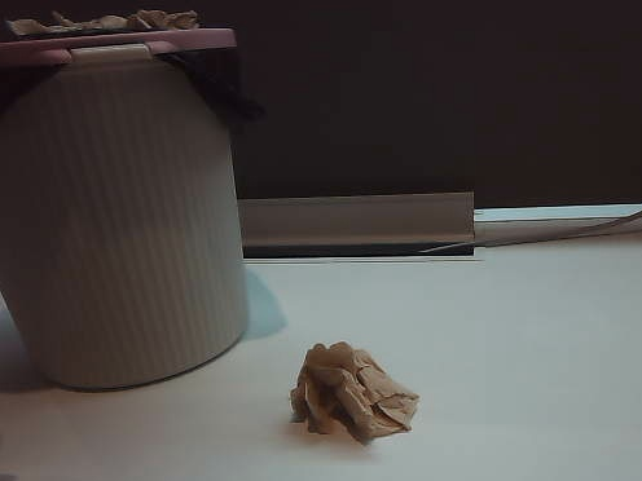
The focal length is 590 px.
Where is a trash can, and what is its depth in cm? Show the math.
Position in the image: (96, 193)
Endpoints: (92, 36), (108, 387)
Size in pixels = sqrt((108 - 92)^2 + (387 - 36)^2) = 351 px
Physical size ≈ 26.2 cm
Depth = focal length * physical size / size in pixels = 590 * 26.2 / 351 = 44.0 cm
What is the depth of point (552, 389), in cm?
43.6
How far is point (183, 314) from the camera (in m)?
0.478
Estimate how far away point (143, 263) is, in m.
0.443
